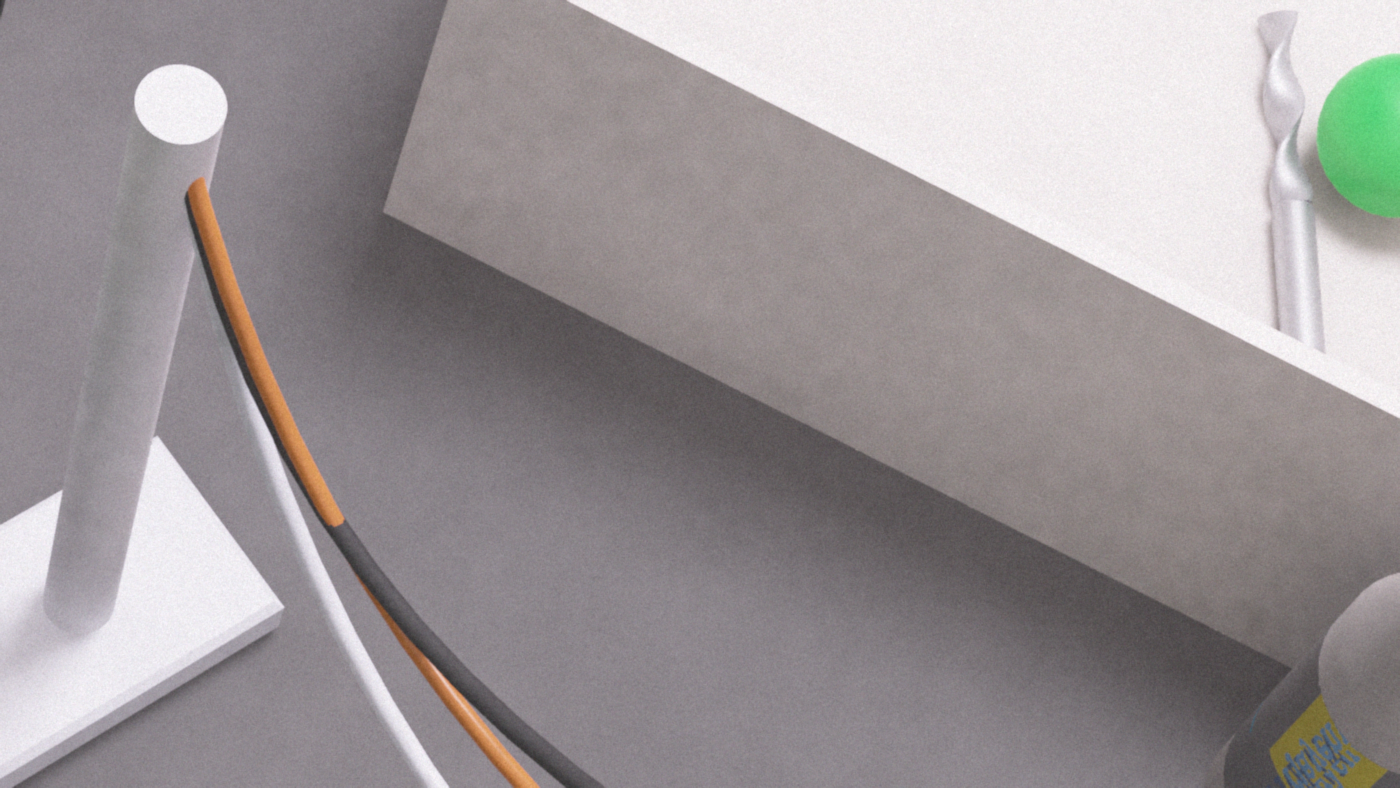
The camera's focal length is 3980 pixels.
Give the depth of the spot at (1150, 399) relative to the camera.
The depth is 36.0 inches.
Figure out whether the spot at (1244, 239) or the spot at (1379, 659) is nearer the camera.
Closer: the spot at (1379, 659)
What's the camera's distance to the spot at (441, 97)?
The camera is 36.7 inches from the spot at (441, 97).
